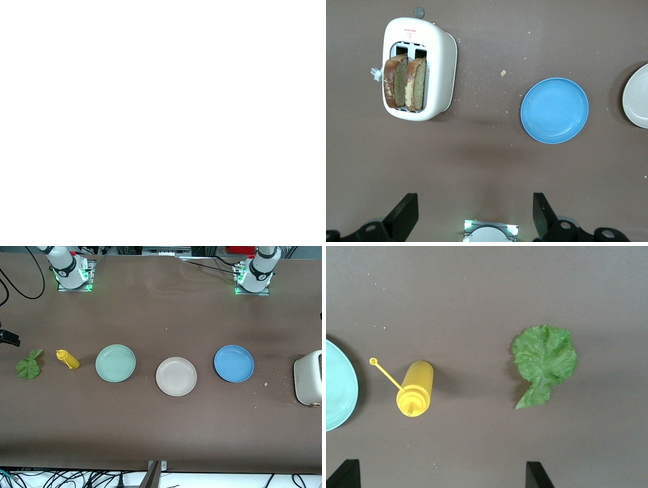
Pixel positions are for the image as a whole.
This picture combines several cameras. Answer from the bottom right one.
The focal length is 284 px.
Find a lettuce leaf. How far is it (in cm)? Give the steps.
Pixel: (544, 363)
Edge pixels: (541, 325), (548, 399)
Span in the image = √((548 - 541)² + (399 - 325)²) = 74 px
Actual span ≈ 14.3 cm
Depth = focal length · actual span / span in the image = 284 · 14.3 / 74 = 54.9 cm
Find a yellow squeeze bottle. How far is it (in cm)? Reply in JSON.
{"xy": [415, 389], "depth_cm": 39.4}
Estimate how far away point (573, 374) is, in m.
0.538
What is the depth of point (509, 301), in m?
0.500
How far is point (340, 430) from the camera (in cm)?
56.7
